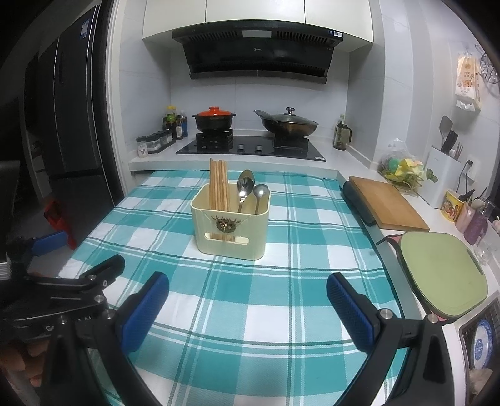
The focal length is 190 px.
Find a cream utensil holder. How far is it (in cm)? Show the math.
Location: (249, 229)
Edge pixels: (192, 215), (267, 224)
Size in pixels = sqrt((267 - 192)^2 + (224 - 215)^2) = 76 px
Physical size ≈ 15.2 cm
Depth = focal length * physical size / size in pixels = 190 * 15.2 / 76 = 38.0 cm
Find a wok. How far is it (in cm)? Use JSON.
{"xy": [287, 126], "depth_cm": 84.5}
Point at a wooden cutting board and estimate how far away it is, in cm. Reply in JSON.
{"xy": [391, 210], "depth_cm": 45.8}
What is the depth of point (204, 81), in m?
1.058
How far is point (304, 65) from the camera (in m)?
0.843
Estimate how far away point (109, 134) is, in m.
0.680
